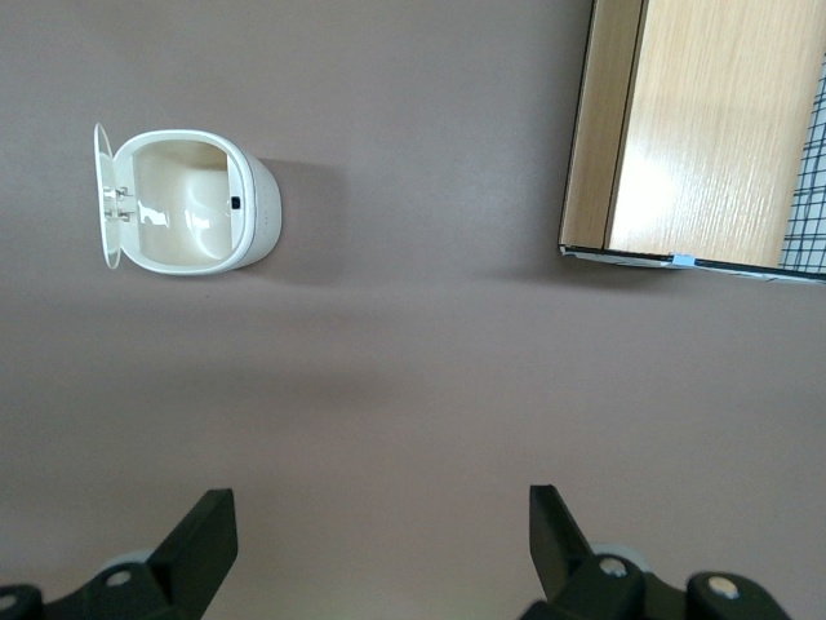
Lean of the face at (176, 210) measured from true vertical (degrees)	0
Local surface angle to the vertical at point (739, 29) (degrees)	89
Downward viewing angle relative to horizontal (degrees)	80
